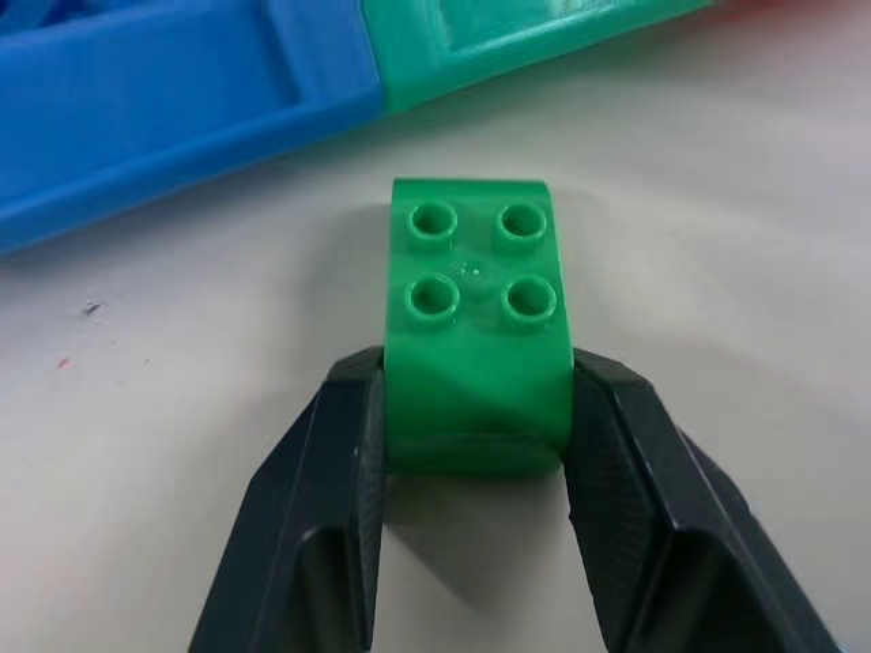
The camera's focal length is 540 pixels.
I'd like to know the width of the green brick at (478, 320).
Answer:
Something like 3.0 cm.
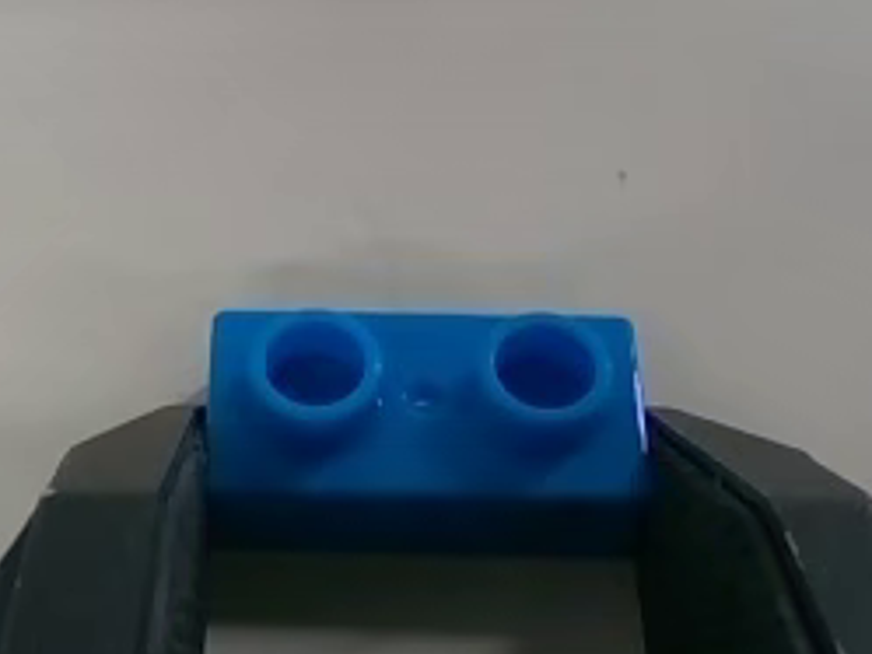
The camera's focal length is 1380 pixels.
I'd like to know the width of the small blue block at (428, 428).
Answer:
Something like 1.7 cm.
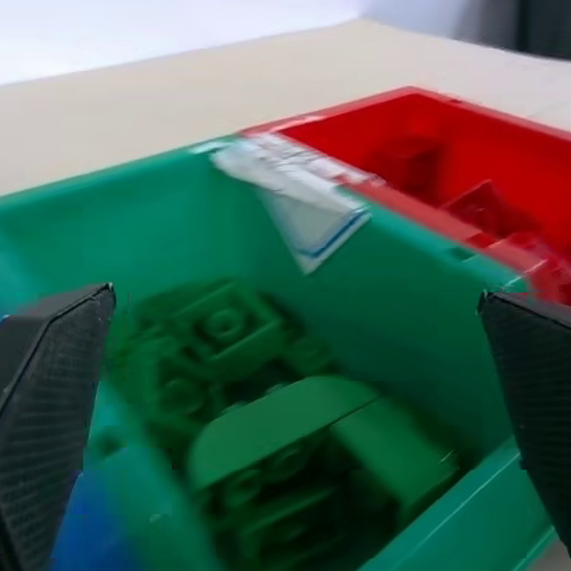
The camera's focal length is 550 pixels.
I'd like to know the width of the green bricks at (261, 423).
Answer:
Something like 5.0 cm.
